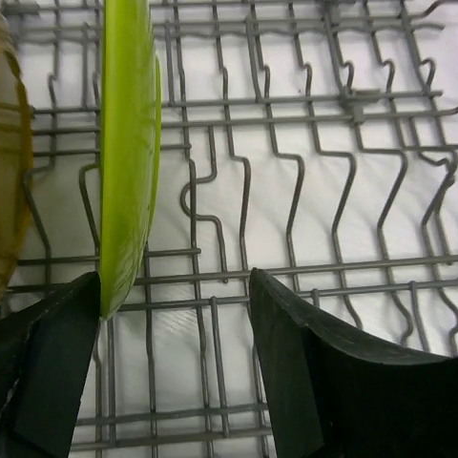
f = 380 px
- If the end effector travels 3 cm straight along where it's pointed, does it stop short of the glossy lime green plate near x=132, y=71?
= nope
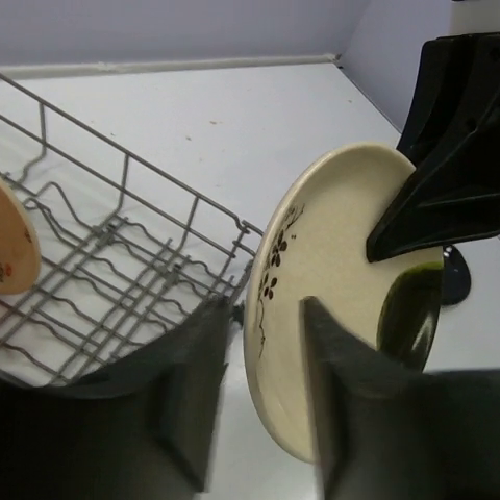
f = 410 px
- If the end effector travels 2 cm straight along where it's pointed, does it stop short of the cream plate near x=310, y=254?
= yep
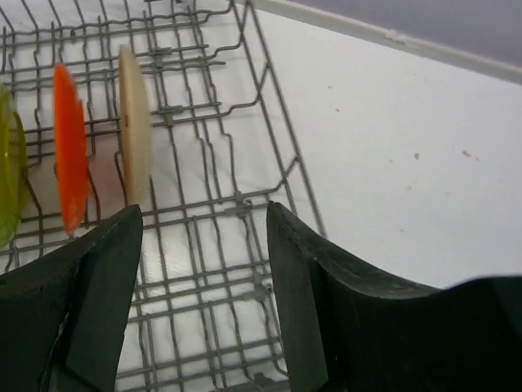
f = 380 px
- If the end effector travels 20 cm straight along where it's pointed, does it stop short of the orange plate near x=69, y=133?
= nope
